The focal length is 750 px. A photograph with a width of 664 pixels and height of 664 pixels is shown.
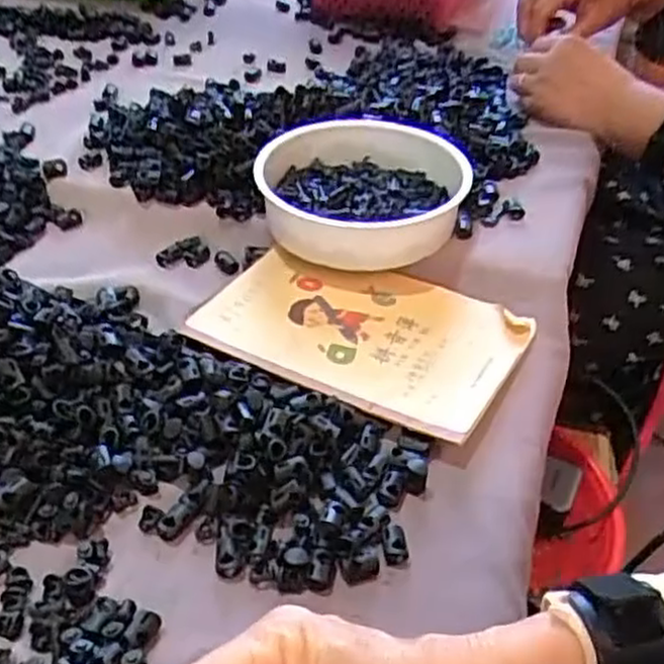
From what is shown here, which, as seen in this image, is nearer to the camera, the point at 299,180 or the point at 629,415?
the point at 299,180

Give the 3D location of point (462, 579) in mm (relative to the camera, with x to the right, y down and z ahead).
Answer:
(69, 132, 386)

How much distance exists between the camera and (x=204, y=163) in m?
0.64

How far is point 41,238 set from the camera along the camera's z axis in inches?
24.79

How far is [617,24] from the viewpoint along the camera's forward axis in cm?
89.1

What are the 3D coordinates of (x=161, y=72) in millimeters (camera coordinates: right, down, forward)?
(-182, -273, 843)

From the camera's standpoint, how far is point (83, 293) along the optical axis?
1.835 feet

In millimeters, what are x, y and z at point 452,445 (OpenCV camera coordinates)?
(73, 69, 449)

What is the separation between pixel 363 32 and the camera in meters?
0.95

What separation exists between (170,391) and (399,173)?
302 millimetres

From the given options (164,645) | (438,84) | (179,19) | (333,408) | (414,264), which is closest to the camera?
(164,645)

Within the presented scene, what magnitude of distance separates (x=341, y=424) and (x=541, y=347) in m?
0.17

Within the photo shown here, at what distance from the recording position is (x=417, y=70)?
813mm

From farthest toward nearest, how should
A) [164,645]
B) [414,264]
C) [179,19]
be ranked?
1. [179,19]
2. [414,264]
3. [164,645]

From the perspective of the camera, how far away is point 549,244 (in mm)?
616

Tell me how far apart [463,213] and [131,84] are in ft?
1.29

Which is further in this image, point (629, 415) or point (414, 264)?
point (629, 415)

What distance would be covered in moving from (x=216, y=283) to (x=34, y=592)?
27.5cm

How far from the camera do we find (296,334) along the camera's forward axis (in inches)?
20.56

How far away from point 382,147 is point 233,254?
0.541ft

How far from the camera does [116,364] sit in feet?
1.54

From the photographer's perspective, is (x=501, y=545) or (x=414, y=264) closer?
(x=501, y=545)

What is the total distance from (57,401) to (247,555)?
150mm
